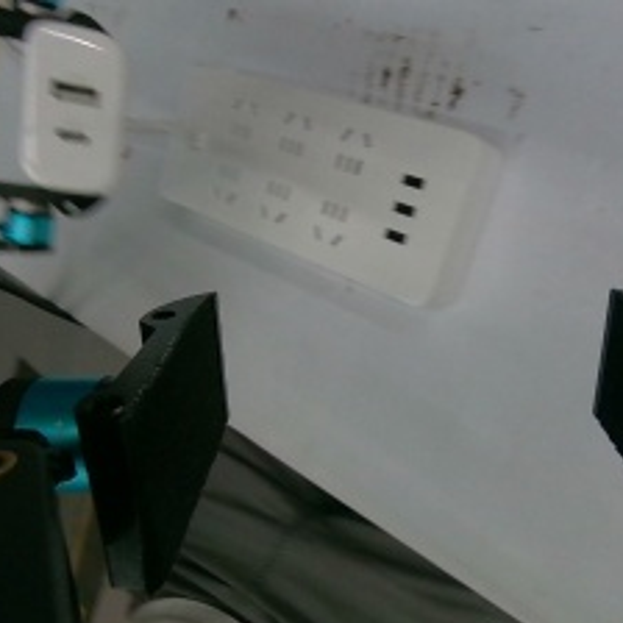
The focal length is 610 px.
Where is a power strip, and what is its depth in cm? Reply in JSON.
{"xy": [354, 184], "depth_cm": 31.6}
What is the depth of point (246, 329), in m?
0.40
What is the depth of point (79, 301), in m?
0.50
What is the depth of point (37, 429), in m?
0.08
